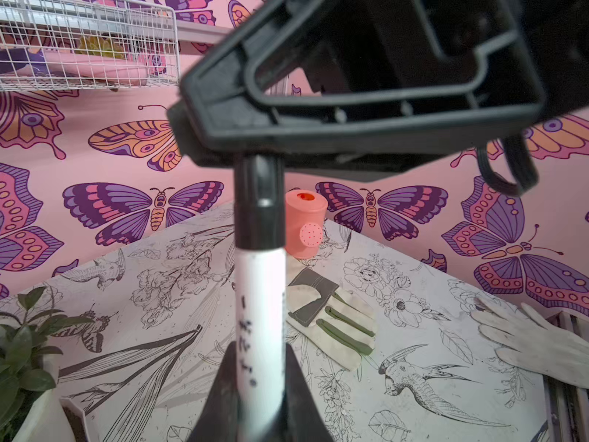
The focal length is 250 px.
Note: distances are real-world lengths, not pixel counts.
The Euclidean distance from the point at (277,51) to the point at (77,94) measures 502 millimetres.
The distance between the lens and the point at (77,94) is 365 millimetres.
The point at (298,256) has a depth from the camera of 563 millimetres.
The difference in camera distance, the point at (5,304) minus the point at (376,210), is -352 millimetres.
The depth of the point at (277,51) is 56 millimetres.
